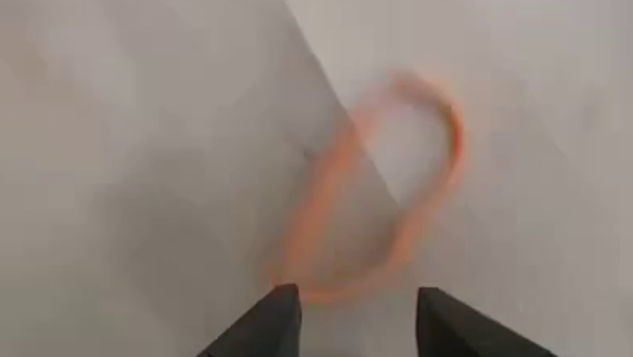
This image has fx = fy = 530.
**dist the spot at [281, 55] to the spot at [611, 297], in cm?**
12.6

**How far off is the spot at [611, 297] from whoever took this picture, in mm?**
162

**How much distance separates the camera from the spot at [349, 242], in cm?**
15.8

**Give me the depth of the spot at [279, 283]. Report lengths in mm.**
158

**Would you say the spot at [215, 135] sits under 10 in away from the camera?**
Yes.

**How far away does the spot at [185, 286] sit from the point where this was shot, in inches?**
6.2

